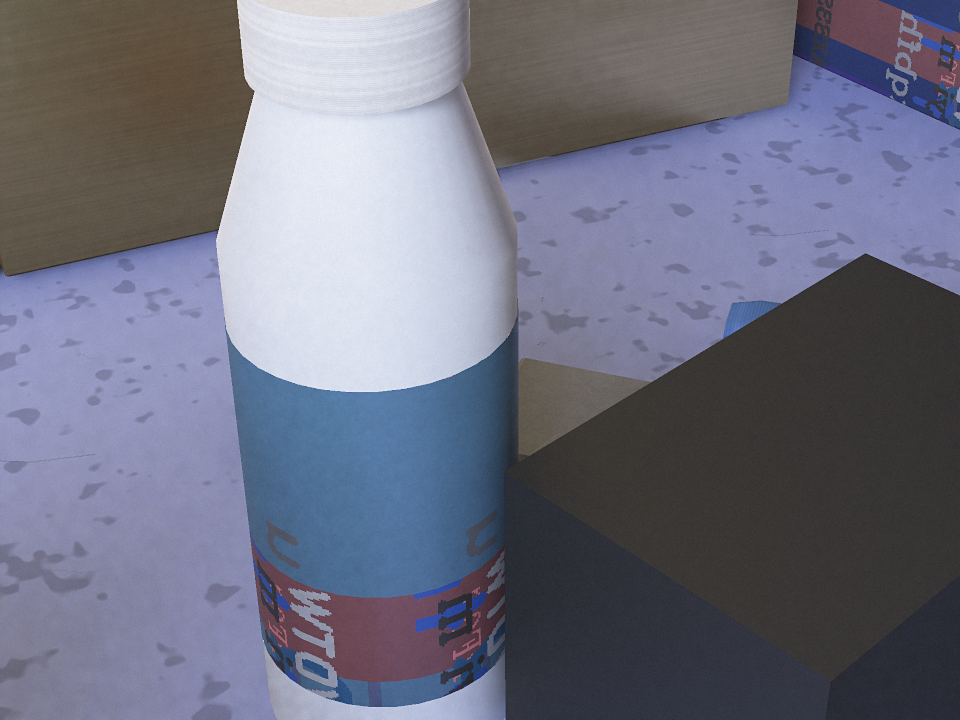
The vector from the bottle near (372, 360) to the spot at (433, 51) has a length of 1.7 in.
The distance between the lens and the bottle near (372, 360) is 8.8 in.
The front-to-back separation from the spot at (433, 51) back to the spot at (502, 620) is 2.2 in.
